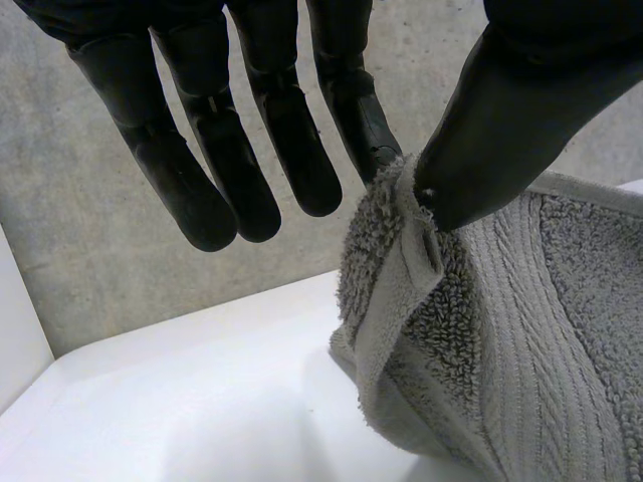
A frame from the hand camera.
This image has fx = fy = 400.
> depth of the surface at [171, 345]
50.0 cm.
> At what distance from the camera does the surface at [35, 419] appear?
39.4 cm.
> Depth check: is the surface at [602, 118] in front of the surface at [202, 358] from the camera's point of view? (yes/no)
No.
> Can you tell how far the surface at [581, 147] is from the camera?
79.0 cm.
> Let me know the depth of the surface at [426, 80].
69.0 cm.
